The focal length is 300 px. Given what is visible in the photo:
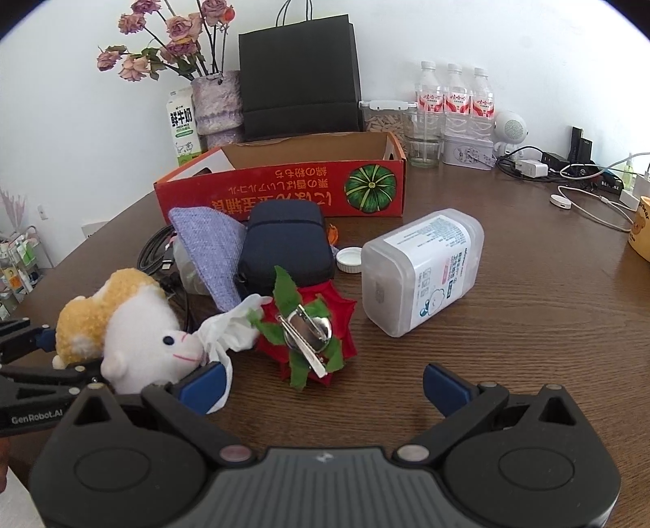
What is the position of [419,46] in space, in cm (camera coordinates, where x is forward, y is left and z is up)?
(49.1, -21.3, 56.1)

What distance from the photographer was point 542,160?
554 mm

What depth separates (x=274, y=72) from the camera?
507 mm

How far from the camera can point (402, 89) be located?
0.571m

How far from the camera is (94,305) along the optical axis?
0.163m

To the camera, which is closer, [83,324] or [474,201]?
[83,324]

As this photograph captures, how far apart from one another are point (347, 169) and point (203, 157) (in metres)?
0.300

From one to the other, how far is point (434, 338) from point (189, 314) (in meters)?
0.191

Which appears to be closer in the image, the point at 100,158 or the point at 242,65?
the point at 242,65

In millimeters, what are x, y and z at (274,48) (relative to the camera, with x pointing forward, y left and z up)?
(474, 108, 516)

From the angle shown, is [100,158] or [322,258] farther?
[100,158]

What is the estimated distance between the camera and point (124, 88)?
0.629 m

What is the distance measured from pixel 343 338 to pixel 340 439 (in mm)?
58

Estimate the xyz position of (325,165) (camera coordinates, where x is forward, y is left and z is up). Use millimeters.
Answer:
(311, 1, 140)

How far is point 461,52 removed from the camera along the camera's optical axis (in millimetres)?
474

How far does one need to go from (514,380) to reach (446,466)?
147 millimetres

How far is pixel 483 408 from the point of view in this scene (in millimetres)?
72

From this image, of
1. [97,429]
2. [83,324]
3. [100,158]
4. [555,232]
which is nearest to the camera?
[97,429]

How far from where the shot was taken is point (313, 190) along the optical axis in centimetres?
33.4

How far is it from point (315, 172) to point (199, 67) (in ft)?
1.673

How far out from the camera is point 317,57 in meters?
0.473

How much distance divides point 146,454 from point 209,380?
6.0cm

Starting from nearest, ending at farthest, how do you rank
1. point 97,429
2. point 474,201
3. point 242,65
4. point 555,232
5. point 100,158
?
1. point 97,429
2. point 555,232
3. point 474,201
4. point 242,65
5. point 100,158
